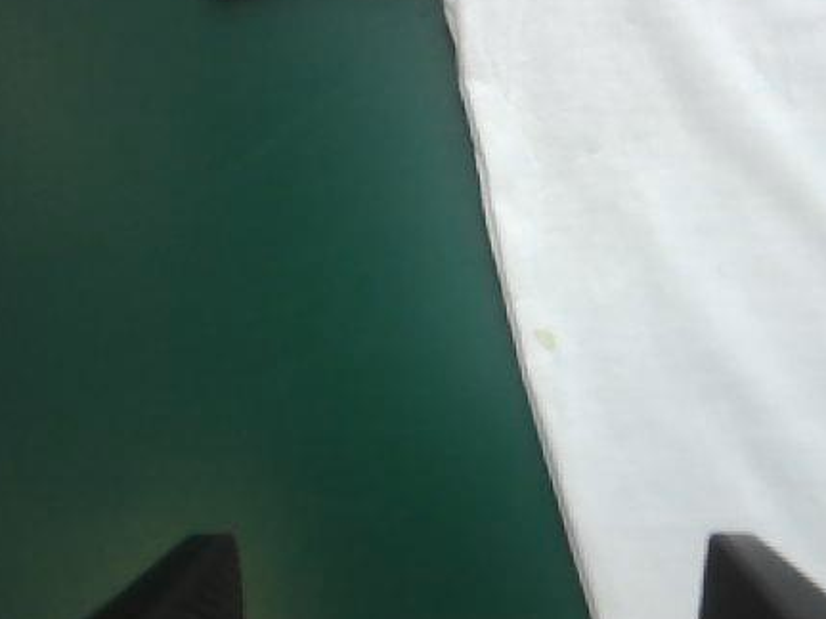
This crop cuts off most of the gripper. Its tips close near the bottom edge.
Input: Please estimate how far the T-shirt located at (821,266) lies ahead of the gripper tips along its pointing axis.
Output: 0.114 m from the fingertips.
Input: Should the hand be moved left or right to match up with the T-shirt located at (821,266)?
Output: Going by the photo, right.
